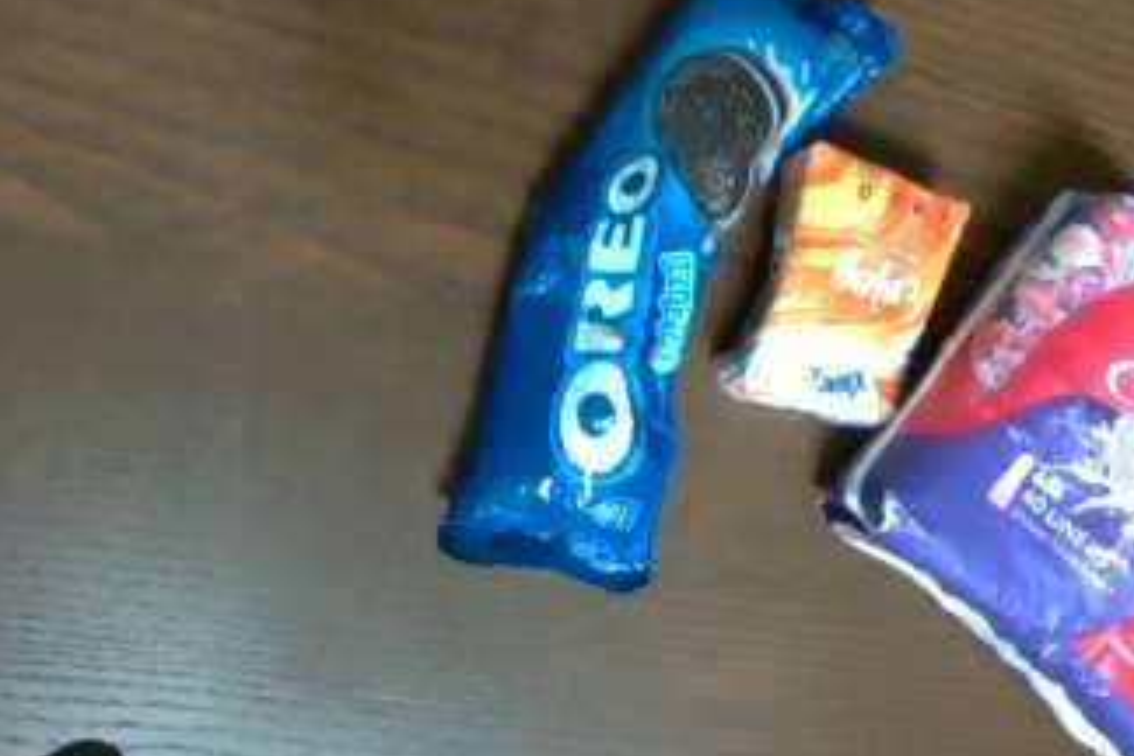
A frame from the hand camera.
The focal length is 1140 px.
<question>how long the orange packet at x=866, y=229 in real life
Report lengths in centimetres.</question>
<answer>7.1 cm</answer>
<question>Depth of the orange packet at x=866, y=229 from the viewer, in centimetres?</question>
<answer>31.6 cm</answer>
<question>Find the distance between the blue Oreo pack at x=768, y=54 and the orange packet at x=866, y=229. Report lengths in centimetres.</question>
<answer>5.4 cm</answer>
